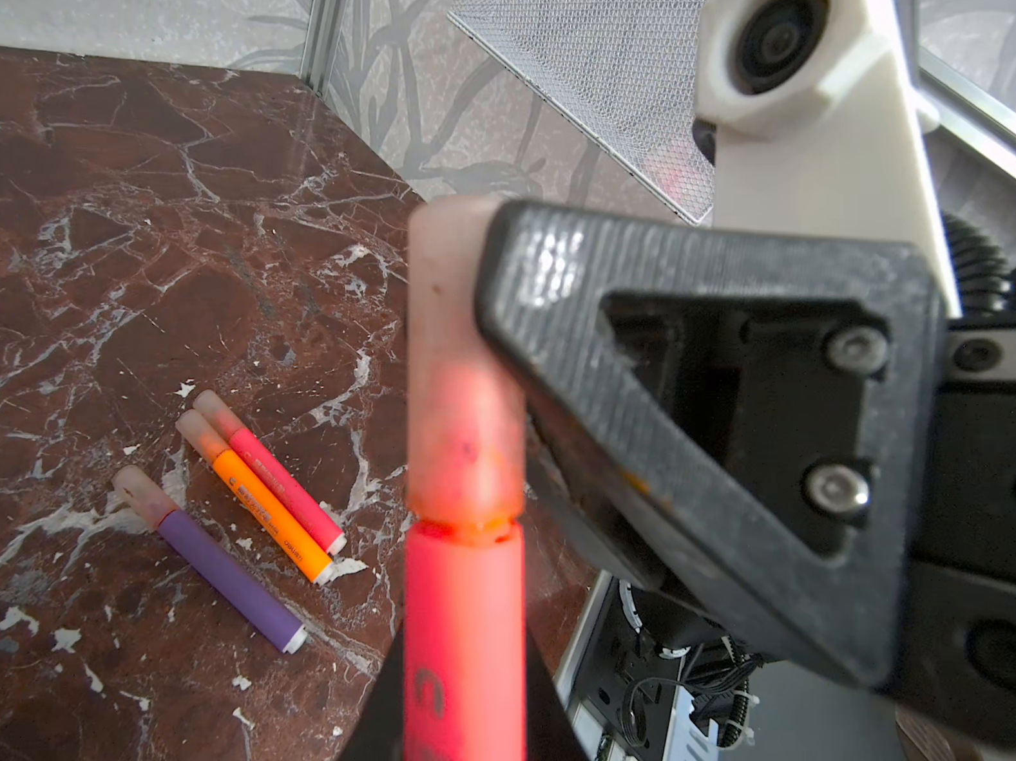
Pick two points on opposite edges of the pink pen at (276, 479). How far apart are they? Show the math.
Real size ≈ 13.4 cm
Edge pixels: (198, 395), (341, 549)
Size in the image = √((341 − 198)² + (549 − 395)²) = 210 px
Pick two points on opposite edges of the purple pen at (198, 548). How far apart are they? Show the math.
Real size ≈ 13.5 cm
Edge pixels: (119, 471), (300, 646)
Size in the image = √((300 − 119)² + (646 − 471)²) = 252 px
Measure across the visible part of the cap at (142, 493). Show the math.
Real size ≈ 3.6 cm
Edge pixels: (119, 470), (165, 516)
Size in the image = √((165 − 119)² + (516 − 470)²) = 65 px
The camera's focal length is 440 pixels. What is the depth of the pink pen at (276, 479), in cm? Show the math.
Distance from the camera = focal length × real size ÷ size in the image = 440 × 13.4 ÷ 210 = 28.1 cm
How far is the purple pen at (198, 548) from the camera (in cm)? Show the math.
Distance from the camera = focal length × real size ÷ size in the image = 440 × 13.5 ÷ 252 = 23.6 cm
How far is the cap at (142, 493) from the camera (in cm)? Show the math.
Distance from the camera = focal length × real size ÷ size in the image = 440 × 3.6 ÷ 65 = 24.4 cm
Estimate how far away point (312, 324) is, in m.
0.387
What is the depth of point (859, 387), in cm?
6.7
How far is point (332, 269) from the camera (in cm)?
44.0
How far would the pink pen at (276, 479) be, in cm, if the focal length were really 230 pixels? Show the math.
Distance from the camera = focal length × real size ÷ size in the image = 230 × 13.4 ÷ 210 = 14.7 cm
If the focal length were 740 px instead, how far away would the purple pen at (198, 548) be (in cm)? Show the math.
Distance from the camera = focal length × real size ÷ size in the image = 740 × 13.5 ÷ 252 = 39.6 cm
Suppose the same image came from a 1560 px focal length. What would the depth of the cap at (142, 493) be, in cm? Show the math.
Distance from the camera = focal length × real size ÷ size in the image = 1560 × 3.6 ÷ 65 = 86.4 cm
